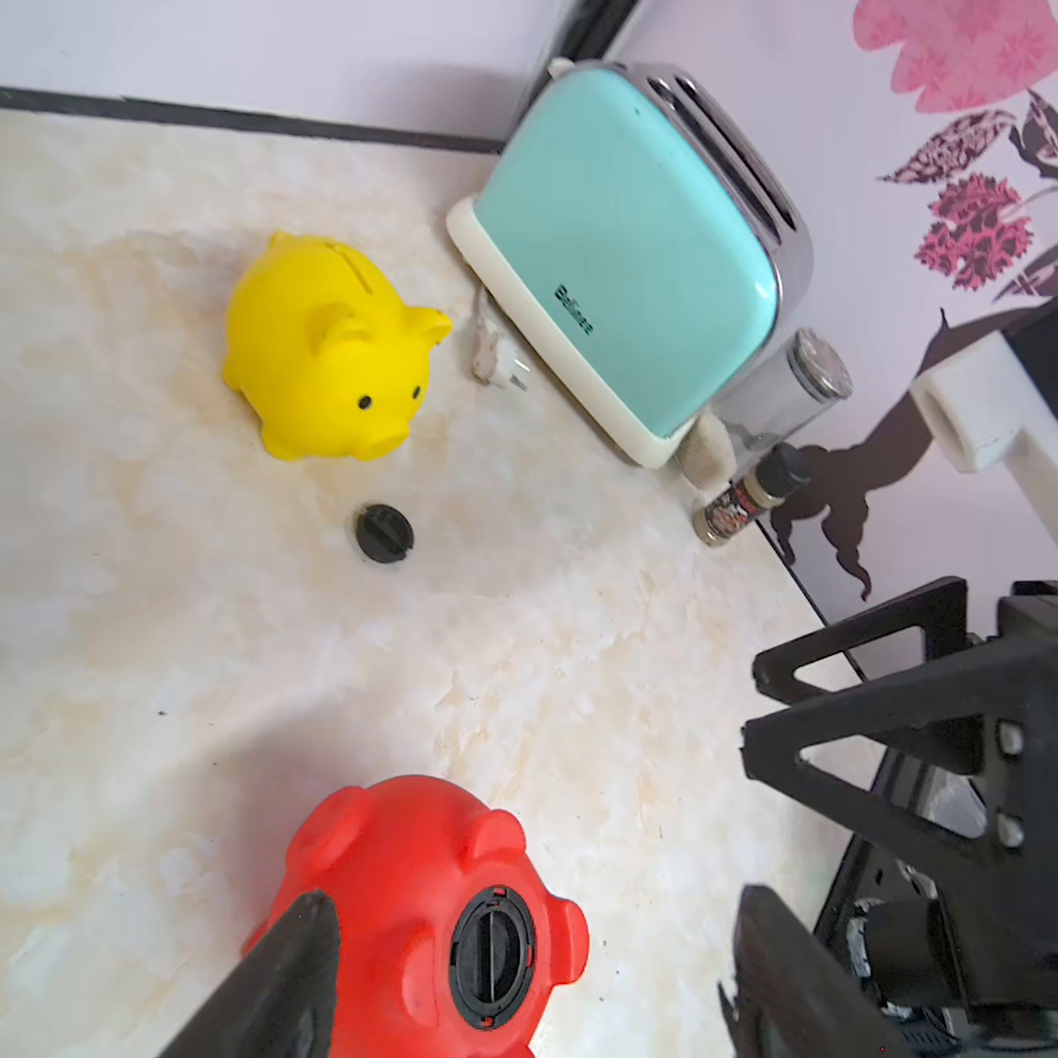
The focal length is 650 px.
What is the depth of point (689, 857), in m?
0.441
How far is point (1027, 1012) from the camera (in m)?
0.379
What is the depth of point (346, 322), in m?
0.327
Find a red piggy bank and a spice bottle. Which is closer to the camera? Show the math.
Red piggy bank: at (458, 938), depth ≈ 23.4 cm
Spice bottle: at (784, 472), depth ≈ 53.8 cm
Comparison: 23.4 < 53.8
Answer: red piggy bank
